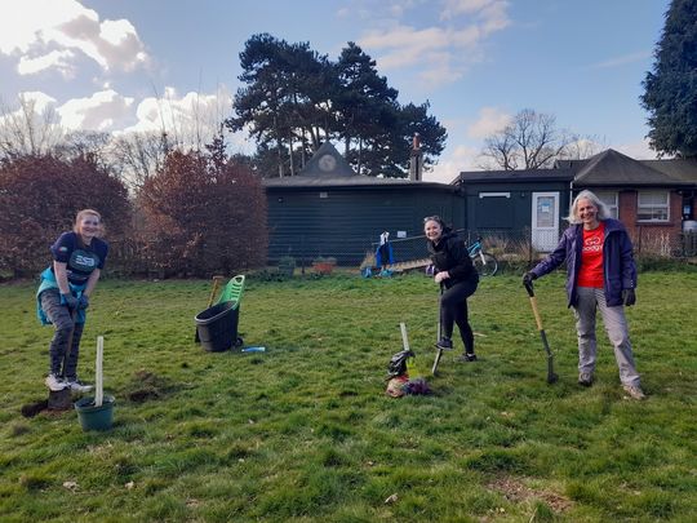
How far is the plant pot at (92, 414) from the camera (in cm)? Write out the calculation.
Edges: (75, 409), (113, 409)
Real span ≈ 29.3 cm
Apparent span = 113 - 75 = 38 px
Focal length ≈ 510 px
Depth = focal length * real span / apparent span = 510 * 29.3 / 38 = 393.2 cm
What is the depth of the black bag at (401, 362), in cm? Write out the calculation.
Edges: (402, 349), (390, 379)
Real span ≈ 29.1 cm
Apparent span = sqrt((402 - 390)^2 + (379 - 349)^2) = 32 px
Depth = focal length * real span / apparent span = 510 * 29.1 / 32 = 463.8 cm
